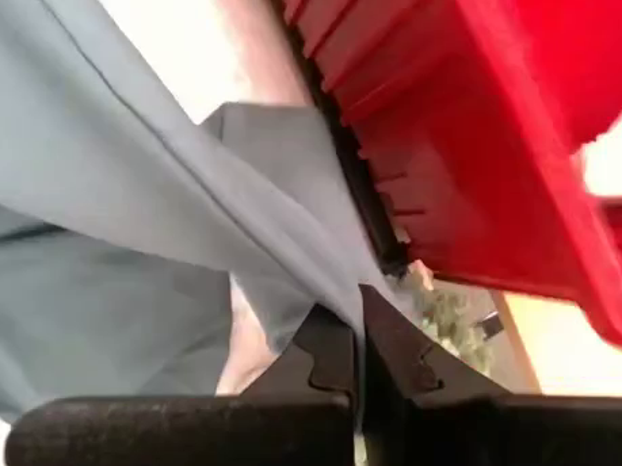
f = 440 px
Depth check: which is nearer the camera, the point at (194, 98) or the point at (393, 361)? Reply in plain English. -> The nearer one is the point at (393, 361).
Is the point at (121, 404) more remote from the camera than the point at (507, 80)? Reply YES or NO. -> NO
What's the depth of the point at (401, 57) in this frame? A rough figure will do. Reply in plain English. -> It's about 24 cm away.
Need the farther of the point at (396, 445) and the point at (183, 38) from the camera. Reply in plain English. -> Probably the point at (183, 38).
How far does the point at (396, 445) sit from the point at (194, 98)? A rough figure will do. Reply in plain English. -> I'd say 36 cm.
